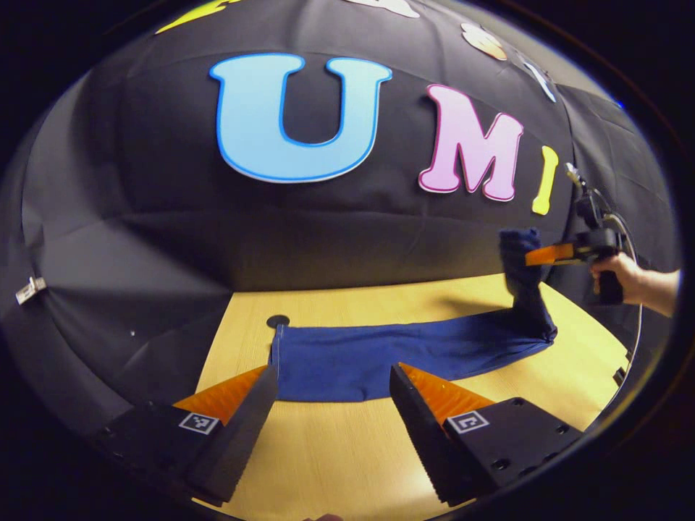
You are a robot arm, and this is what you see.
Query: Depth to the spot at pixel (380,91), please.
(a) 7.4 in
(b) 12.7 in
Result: b
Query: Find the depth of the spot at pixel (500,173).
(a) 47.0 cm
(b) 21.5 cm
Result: a
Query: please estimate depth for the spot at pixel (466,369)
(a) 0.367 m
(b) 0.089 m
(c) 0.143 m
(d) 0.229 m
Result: a
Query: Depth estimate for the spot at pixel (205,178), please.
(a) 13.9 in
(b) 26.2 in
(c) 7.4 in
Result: a
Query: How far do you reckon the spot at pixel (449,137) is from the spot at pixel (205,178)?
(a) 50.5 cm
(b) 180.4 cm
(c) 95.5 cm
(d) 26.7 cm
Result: a
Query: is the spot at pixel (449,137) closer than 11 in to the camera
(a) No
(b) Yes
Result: a
